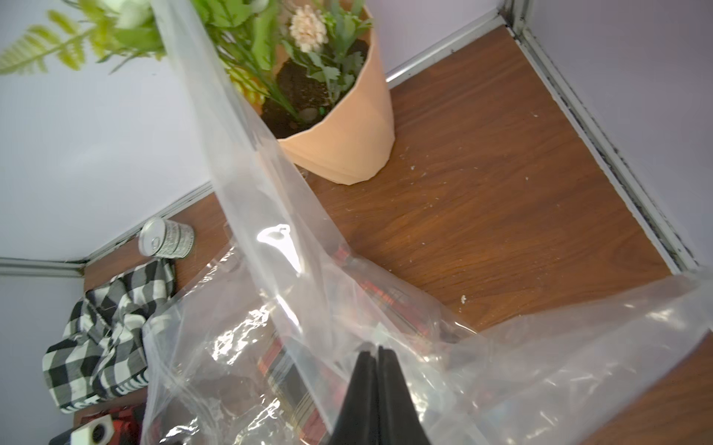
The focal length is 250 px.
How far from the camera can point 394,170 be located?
0.440 m

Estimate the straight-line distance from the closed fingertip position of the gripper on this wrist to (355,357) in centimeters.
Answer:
15.4

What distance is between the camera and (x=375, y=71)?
28.7 cm

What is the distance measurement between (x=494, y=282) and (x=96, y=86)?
64.5 cm

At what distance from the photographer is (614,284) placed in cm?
30.3

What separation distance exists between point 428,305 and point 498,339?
3.64 inches

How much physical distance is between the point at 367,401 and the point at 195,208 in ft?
2.173

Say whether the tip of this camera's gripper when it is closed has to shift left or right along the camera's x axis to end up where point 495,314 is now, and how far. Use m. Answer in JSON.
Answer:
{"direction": "right", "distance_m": 0.176}

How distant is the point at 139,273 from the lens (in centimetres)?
54.8

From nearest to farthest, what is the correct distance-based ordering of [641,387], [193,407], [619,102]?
[641,387], [619,102], [193,407]

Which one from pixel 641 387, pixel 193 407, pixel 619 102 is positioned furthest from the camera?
pixel 193 407

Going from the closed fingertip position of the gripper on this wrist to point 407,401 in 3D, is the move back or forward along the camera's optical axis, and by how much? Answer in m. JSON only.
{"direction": "back", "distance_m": 0.028}

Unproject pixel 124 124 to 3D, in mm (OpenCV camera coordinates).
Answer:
(-419, -163, 438)

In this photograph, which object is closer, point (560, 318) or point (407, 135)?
point (560, 318)

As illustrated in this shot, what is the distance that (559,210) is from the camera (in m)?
0.345

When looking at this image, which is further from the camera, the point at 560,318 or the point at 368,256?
the point at 368,256

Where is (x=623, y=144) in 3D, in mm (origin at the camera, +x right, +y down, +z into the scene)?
(363, -103, 346)

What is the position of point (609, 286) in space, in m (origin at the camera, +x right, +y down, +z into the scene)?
(0.303, 0.073, 0.304)

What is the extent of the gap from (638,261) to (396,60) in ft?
1.542

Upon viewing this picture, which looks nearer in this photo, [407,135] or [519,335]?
[519,335]

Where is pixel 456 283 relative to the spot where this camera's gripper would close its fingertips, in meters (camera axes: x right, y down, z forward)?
(0.133, 0.030, 0.261)

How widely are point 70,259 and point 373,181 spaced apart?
0.852 metres

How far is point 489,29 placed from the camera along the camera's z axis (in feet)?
1.532

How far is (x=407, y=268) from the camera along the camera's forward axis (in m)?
0.383

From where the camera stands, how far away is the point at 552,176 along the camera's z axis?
1.183 ft

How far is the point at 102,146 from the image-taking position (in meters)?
0.460
